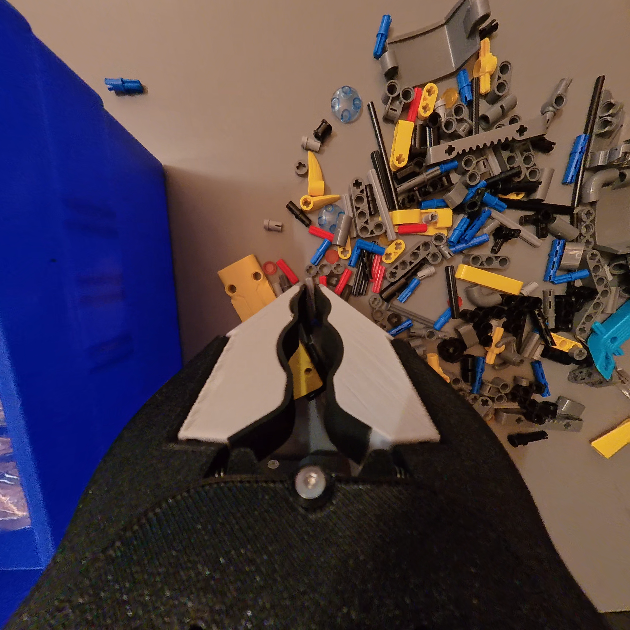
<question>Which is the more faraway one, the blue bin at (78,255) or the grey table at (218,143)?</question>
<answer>grey table</answer>
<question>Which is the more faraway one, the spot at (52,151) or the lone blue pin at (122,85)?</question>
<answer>lone blue pin at (122,85)</answer>
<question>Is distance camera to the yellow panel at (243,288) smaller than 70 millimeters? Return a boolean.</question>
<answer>False</answer>
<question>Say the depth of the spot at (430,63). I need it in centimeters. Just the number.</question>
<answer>13.6</answer>
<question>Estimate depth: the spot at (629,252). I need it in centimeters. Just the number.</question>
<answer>14.2</answer>
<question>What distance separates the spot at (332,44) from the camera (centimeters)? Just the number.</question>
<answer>13.6</answer>
